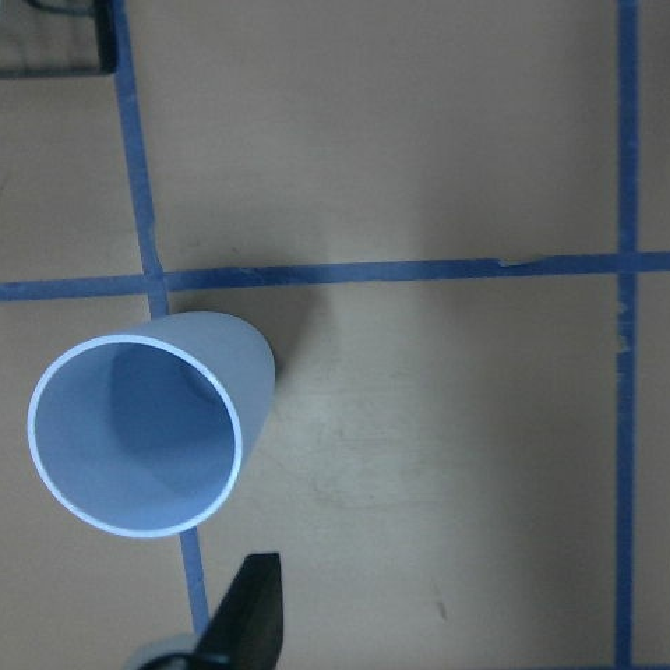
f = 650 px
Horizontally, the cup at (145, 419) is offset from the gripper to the left.
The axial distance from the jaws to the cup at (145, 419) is 0.15 m.
